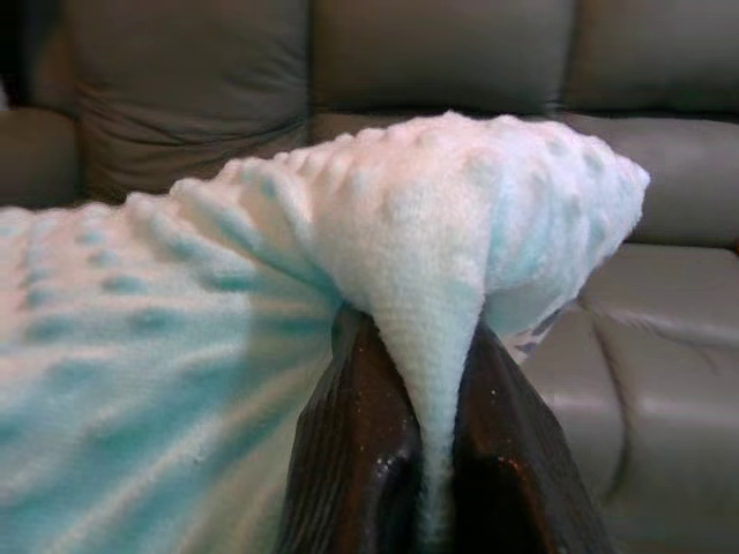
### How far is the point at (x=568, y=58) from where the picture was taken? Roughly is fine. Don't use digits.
ninety-five centimetres

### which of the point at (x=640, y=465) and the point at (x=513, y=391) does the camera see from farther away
the point at (x=640, y=465)

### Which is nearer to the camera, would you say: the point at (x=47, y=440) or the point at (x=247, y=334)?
the point at (x=47, y=440)

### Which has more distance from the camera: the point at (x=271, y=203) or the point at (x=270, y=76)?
the point at (x=270, y=76)

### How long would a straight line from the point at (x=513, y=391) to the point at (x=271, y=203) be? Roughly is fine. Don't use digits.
eight centimetres

